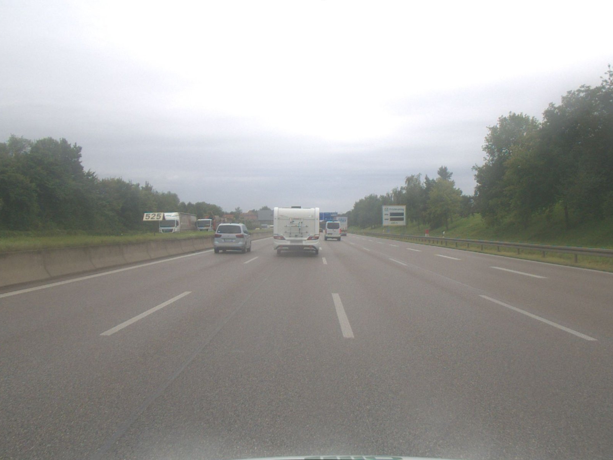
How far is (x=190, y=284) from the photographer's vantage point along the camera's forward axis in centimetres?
1639

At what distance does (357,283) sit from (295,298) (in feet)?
13.4

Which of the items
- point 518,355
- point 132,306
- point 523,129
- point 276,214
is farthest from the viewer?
point 523,129

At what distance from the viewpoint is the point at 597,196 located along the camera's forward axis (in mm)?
45276

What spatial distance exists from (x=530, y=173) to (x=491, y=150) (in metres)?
12.2

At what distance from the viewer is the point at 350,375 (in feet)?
21.4

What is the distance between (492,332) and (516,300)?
4.60m

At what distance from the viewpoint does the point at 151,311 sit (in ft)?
36.9

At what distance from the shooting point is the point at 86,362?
22.9 feet

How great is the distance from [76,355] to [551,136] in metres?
59.0

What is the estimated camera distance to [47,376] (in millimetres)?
6378

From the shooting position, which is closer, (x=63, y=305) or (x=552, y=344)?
(x=552, y=344)

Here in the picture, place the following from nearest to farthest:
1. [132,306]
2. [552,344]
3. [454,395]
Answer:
[454,395]
[552,344]
[132,306]

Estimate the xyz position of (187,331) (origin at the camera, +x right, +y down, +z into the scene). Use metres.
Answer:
(-1.74, 1.42, 9.09)

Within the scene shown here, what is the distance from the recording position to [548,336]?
9001 millimetres

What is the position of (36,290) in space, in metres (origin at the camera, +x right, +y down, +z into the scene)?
(-6.29, 1.34, 14.58)

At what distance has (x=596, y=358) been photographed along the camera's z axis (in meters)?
7.43

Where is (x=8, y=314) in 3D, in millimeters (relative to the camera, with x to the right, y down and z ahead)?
(-5103, 1379, 10721)

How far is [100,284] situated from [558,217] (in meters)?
60.5

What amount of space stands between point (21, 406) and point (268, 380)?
222 cm

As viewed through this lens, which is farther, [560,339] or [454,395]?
[560,339]

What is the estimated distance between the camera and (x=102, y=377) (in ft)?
20.6
